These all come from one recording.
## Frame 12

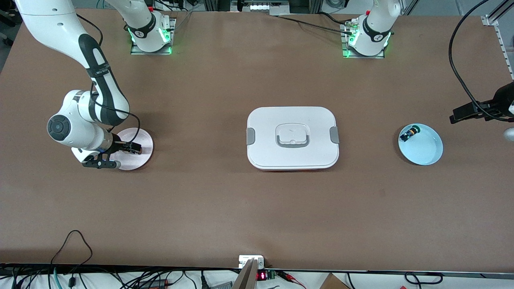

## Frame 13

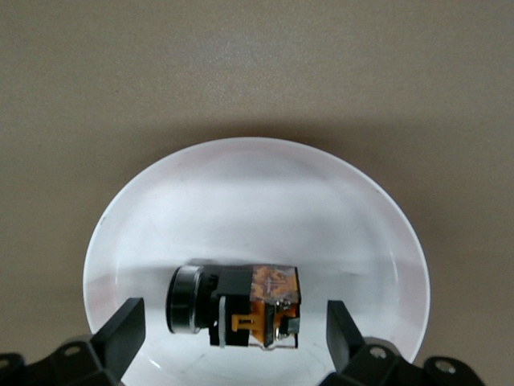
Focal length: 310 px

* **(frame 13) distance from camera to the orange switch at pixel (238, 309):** 0.149 m
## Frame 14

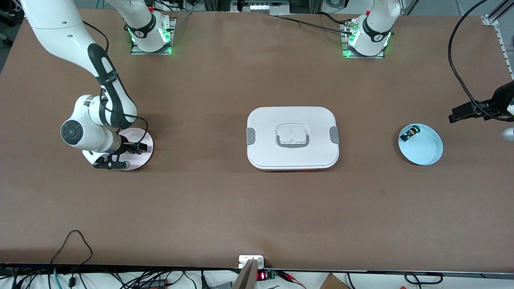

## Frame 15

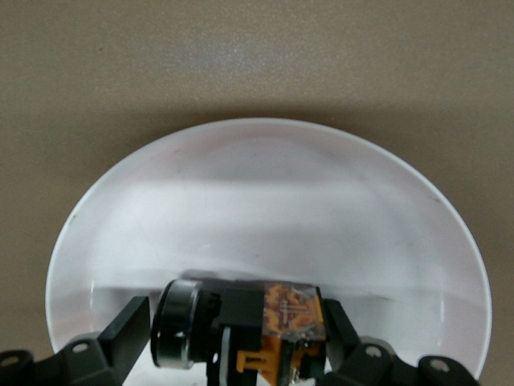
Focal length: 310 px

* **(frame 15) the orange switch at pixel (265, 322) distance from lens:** 0.117 m
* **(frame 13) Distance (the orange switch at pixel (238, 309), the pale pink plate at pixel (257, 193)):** 0.059 m
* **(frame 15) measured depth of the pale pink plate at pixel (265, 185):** 0.129 m
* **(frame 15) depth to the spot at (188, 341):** 0.118 m
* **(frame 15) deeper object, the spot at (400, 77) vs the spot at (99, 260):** the spot at (99, 260)
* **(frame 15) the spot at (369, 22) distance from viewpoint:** 0.113 m
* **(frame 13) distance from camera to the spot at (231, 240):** 0.175 m
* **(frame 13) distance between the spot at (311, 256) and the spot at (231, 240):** 0.046 m
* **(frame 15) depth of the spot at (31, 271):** 0.149 m
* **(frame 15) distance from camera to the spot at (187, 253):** 0.140 m
